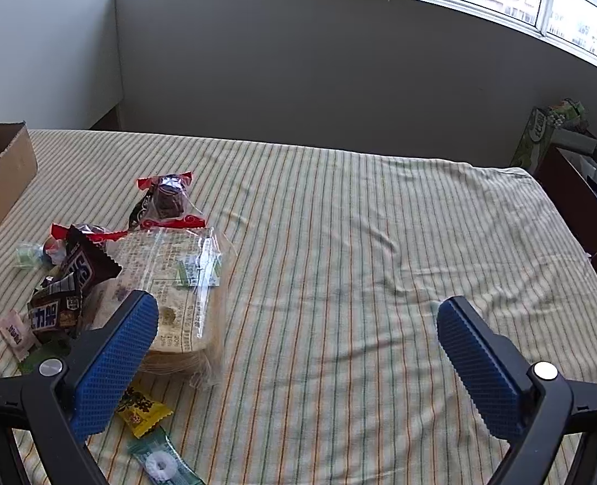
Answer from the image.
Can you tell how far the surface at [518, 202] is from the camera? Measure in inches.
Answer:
14 inches
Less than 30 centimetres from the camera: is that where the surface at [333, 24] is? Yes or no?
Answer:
no
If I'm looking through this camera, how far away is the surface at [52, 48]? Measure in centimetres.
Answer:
45 centimetres
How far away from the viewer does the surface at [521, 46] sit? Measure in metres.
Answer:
0.61 metres
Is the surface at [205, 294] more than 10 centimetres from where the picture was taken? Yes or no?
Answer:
yes
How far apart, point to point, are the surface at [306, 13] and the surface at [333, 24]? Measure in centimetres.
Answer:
7 centimetres
